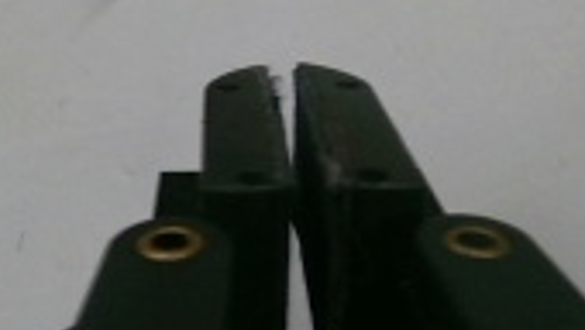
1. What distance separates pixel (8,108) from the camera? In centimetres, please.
Around 16.5 centimetres.
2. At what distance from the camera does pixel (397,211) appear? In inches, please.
Around 3.0 inches.
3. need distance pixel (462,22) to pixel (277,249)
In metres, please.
Around 0.097 metres.
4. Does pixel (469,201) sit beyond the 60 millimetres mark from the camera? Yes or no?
Yes.
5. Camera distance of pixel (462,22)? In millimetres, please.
Around 156 millimetres.
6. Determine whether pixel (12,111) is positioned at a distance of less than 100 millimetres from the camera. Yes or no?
No.
